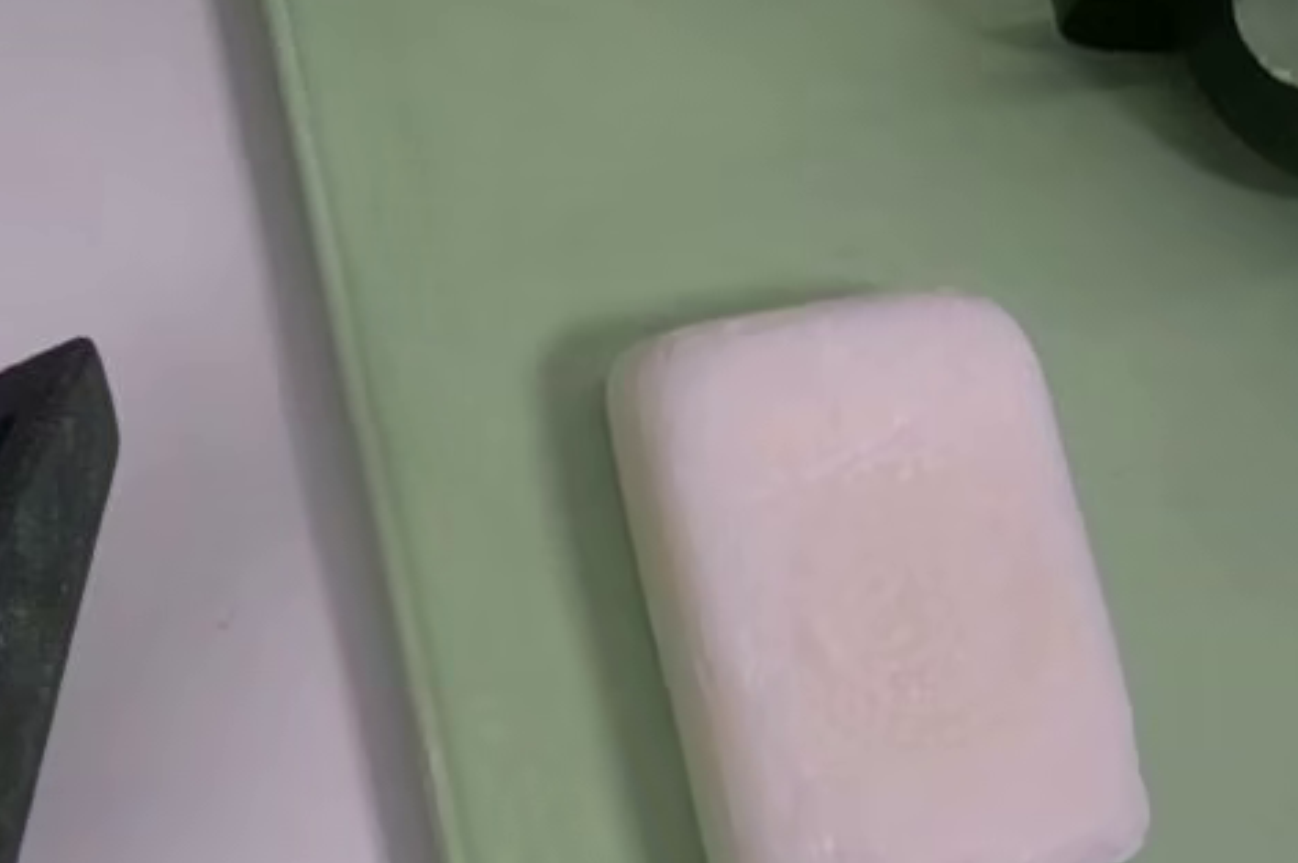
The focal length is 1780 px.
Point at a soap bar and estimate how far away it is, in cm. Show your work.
Location: (878, 611)
Edge pixels: (661, 659), (1092, 556)
Size in the image = √((1092 - 661)² + (659 - 556)²) = 443 px
True size ≈ 6.2 cm
Distance = focal length × true size / size in the image = 1780 × 6.2 / 443 = 24.9 cm
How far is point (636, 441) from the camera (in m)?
0.245
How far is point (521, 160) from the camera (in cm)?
27.4
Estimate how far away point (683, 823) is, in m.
0.256
